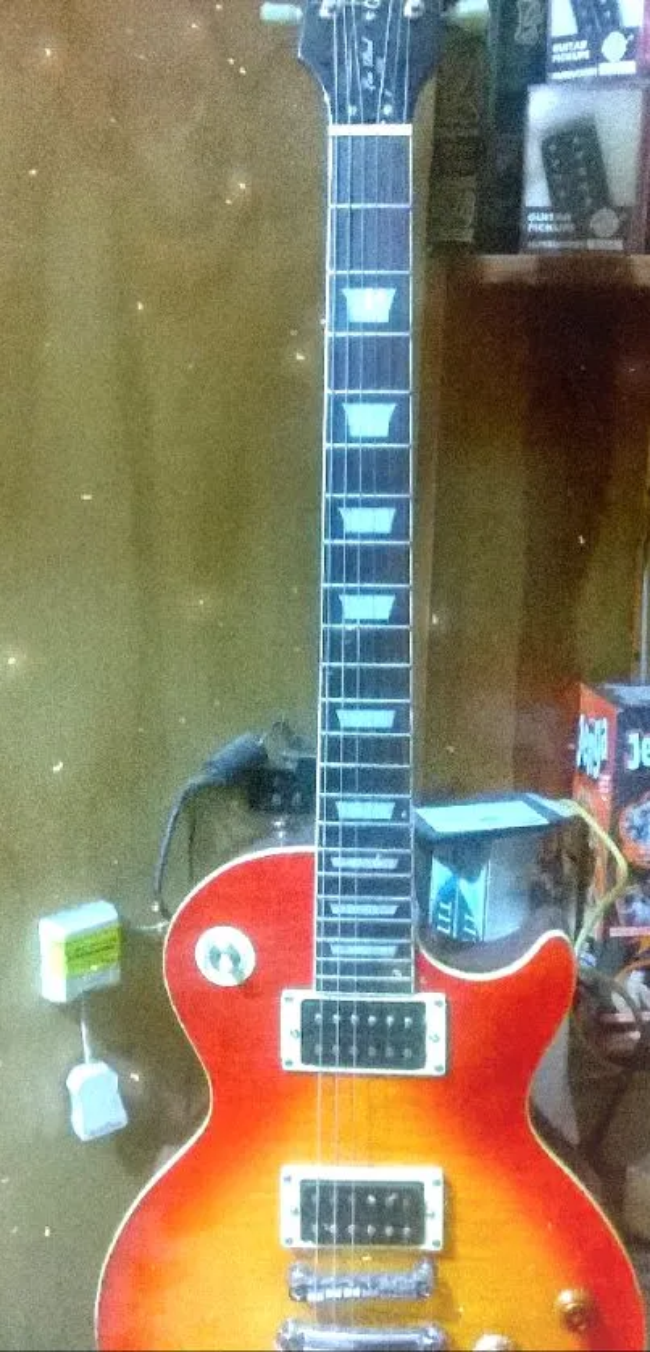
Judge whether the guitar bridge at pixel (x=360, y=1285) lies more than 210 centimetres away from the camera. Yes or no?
no

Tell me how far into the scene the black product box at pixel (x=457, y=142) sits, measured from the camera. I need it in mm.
1281 millimetres

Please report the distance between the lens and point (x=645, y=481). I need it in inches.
53.6 inches

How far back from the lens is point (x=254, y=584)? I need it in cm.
133.8 centimetres

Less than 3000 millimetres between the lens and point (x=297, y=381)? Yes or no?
yes

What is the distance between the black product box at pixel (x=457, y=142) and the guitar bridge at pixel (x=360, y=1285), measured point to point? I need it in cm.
66.9 centimetres

